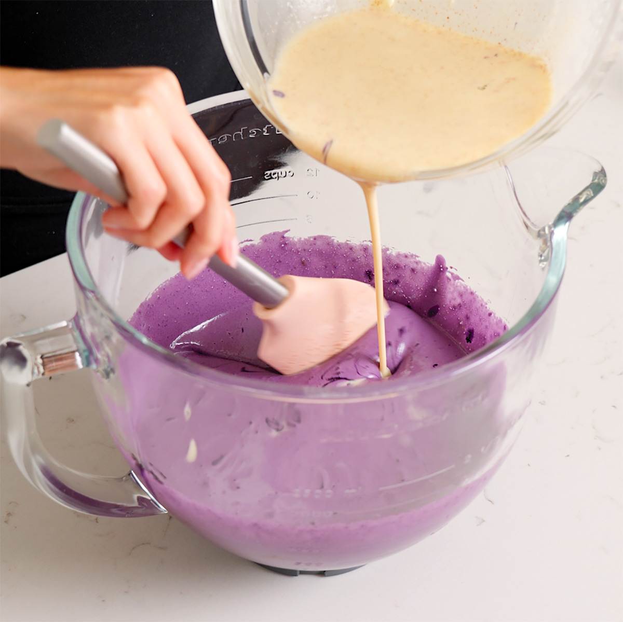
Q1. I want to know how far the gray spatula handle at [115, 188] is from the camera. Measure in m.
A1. 0.462

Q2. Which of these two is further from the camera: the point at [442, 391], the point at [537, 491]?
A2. point at [537, 491]

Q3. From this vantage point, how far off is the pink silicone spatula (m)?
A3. 0.604

